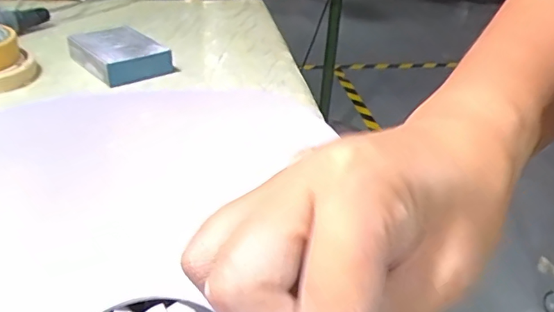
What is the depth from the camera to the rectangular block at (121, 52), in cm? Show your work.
Opposite edges: (78, 64), (169, 48)
Actual size parallel to the image plane ≈ 9.6 cm
Size in pixels = √((169 − 78)² + (64 − 48)²) = 92 px
Focal length ≈ 510 px
Depth = focal length × actual size / size in pixels = 510 × 9.6 / 92 = 53.2 cm
